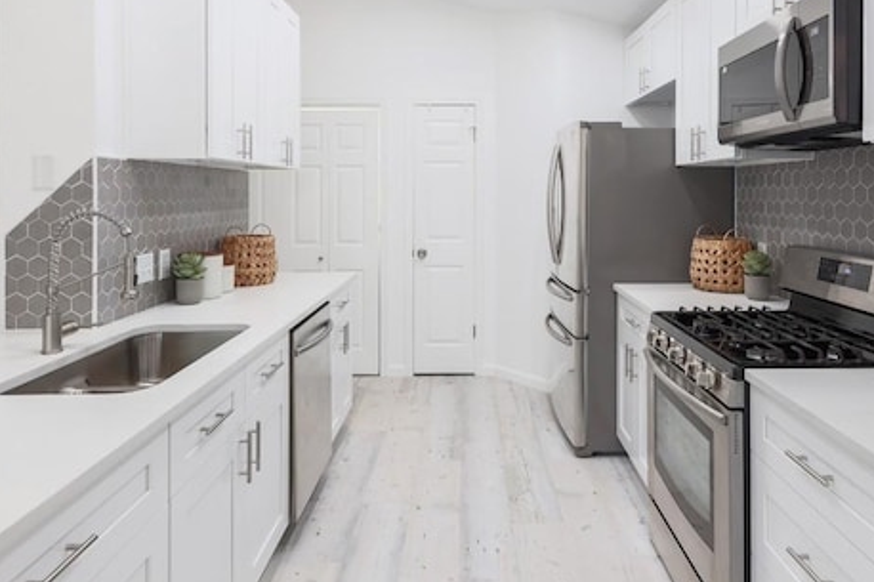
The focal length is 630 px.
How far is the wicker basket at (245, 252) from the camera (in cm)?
329.6
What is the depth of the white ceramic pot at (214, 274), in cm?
290.2
